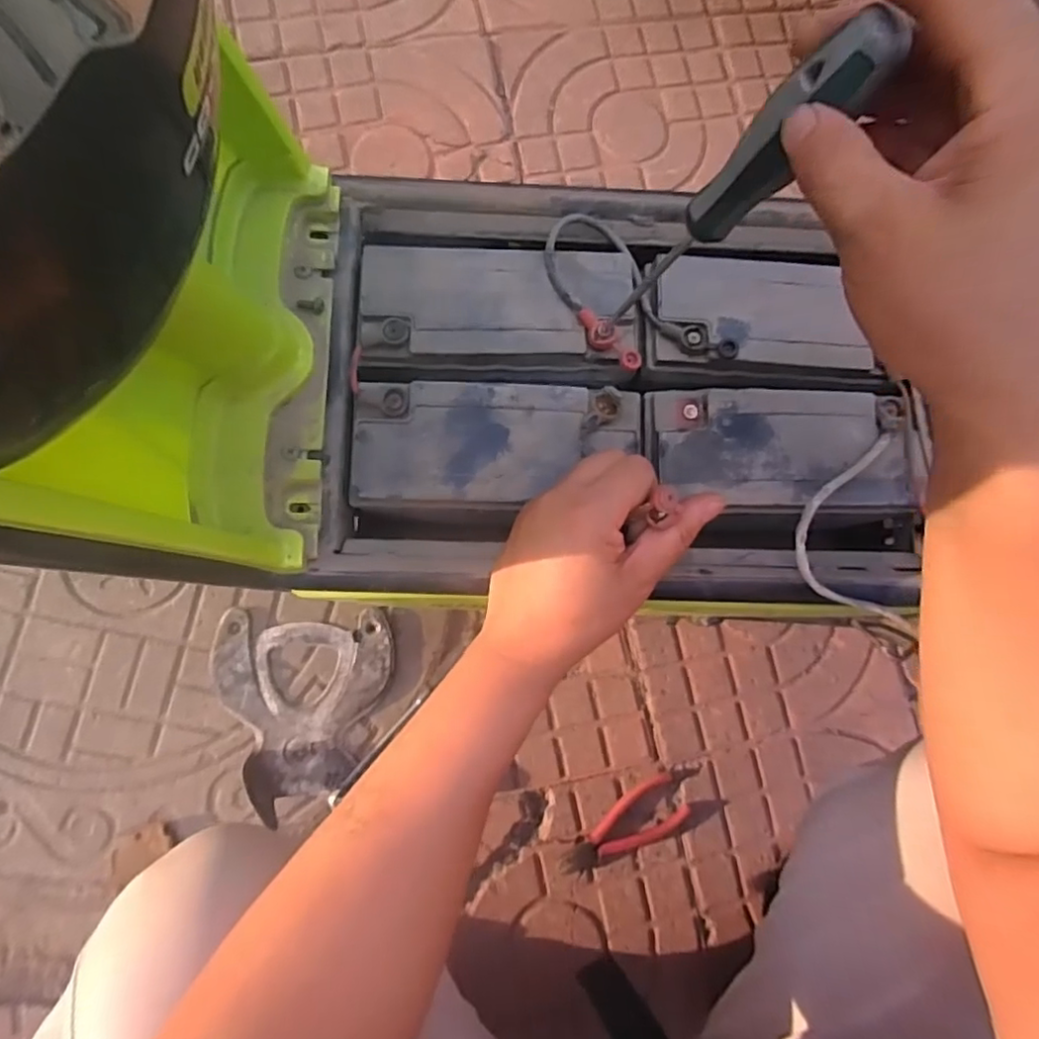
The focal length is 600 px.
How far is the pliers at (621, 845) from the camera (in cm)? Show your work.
Edge pixels: (565, 872), (685, 802)
Physical size across the line of sight ≈ 14.2 cm
Apparent size = √((685 - 565)² + (872 - 802)²) = 139 px
Distance from the camera = focal length × physical size / apparent size = 600 × 14.2 / 139 = 61.3 cm
